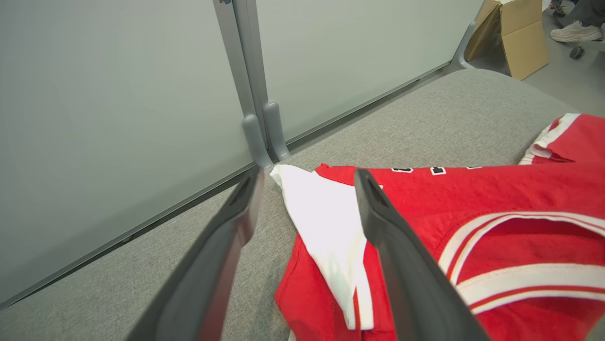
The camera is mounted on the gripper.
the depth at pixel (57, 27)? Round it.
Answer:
About 10 inches.
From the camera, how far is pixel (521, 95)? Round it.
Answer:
The depth is 15 inches.
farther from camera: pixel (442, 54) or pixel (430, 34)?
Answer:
Pixel (442, 54) is further away.
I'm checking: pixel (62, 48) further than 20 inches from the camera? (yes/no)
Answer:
No.
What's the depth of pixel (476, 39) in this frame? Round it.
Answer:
I'd say 38 inches.
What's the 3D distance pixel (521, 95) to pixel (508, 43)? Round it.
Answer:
It comes to 35 inches.
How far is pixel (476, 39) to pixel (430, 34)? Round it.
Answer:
About 16 inches, straight-line.
